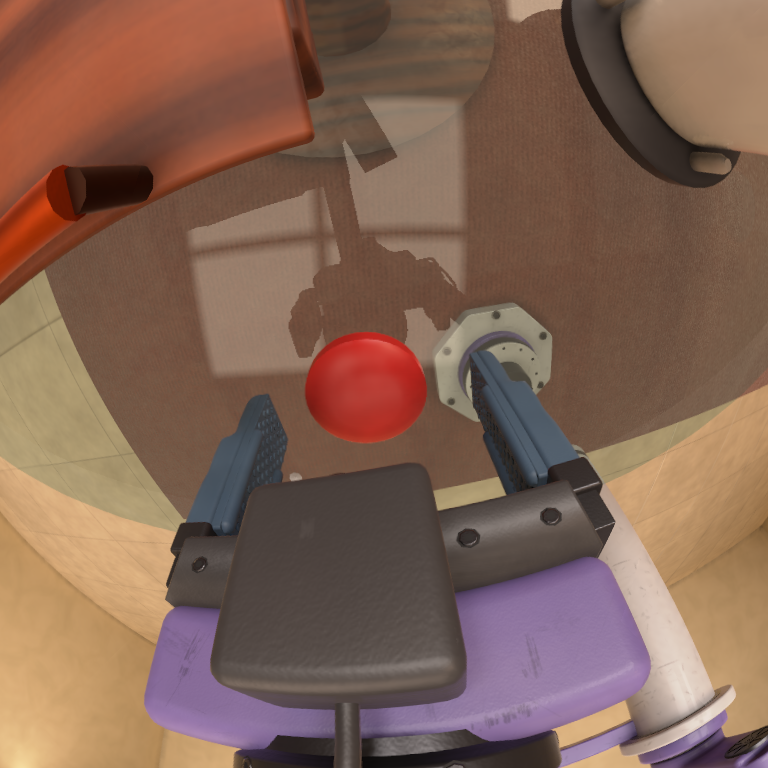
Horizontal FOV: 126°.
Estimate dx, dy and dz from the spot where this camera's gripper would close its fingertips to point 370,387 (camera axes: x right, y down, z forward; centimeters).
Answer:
(-0.1, -0.5, -0.7)

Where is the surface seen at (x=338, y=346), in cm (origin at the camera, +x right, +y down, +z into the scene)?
(-1.9, -1.6, 14.6)

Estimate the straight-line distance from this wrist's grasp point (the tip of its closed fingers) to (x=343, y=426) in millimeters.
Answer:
19

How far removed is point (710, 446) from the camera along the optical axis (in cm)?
134.4

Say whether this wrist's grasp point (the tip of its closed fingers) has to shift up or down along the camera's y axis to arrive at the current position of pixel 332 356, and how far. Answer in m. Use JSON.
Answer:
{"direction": "up", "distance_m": 0.018}

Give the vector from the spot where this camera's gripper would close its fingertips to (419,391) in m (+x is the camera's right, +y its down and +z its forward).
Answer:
(0.021, -0.003, -0.001)

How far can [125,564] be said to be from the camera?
1.613 m

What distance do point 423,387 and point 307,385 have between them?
5.2 centimetres

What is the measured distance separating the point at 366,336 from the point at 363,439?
0.170 feet

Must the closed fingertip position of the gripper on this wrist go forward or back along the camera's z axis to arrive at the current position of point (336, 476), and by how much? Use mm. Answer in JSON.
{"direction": "back", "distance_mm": 102}

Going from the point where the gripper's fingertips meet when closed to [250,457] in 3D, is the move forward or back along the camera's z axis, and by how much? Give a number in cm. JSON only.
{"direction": "back", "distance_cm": 4.1}

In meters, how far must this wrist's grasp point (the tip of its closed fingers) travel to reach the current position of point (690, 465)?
2.172

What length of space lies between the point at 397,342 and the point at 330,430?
0.053 m

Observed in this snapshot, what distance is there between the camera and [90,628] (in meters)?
1.919

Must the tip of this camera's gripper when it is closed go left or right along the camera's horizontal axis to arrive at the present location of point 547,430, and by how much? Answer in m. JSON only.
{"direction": "right", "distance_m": 0.054}

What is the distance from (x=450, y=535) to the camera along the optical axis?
0.065 m

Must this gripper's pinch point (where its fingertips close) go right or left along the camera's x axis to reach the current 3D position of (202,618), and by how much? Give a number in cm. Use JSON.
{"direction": "left", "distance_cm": 3.2}

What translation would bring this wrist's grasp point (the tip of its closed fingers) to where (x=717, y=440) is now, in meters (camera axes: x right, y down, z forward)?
(1.895, 0.313, 1.170)

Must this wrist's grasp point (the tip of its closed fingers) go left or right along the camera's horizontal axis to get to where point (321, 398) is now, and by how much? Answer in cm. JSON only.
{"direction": "left", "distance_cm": 2.3}

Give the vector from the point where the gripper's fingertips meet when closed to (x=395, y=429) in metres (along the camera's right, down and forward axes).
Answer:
(0.011, 0.015, 0.008)
